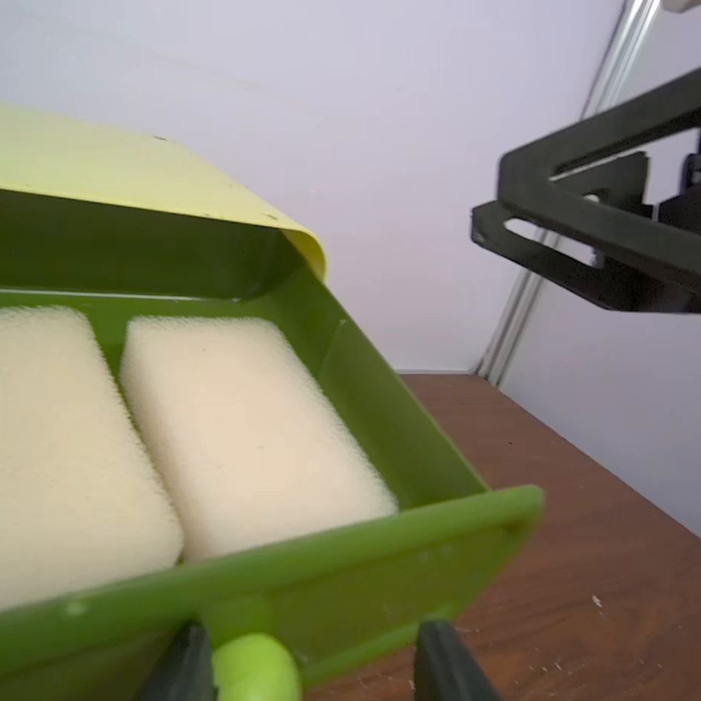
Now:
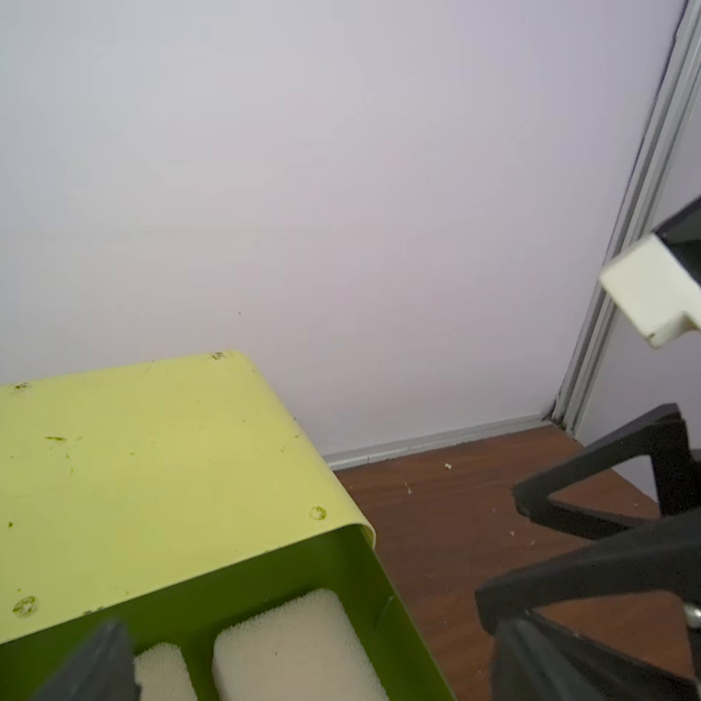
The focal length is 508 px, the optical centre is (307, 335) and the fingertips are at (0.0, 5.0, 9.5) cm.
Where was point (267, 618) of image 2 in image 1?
[196, 321]
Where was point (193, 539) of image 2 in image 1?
[107, 184]
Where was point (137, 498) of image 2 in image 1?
[47, 154]
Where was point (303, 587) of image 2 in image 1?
[240, 313]
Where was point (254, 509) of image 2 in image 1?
[191, 195]
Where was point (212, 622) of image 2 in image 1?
[120, 303]
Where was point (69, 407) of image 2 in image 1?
out of view
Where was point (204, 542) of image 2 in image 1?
[121, 189]
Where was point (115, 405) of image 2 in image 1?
[30, 120]
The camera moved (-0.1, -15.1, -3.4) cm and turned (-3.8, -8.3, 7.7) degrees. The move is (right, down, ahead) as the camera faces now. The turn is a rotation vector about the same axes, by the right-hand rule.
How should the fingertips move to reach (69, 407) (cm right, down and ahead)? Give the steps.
In image 1: out of view, so can't triangulate
Depth by eye ≈ 31.8 cm
Right of the camera ≈ -14.9 cm
Down from the camera ≈ 4.2 cm
Offset = (right, down, depth) - fingertips = (-14.9, 4.2, 31.8) - (0.0, 5.0, 9.5) = (-14.9, -0.8, 22.3) cm
Between the fingers? no
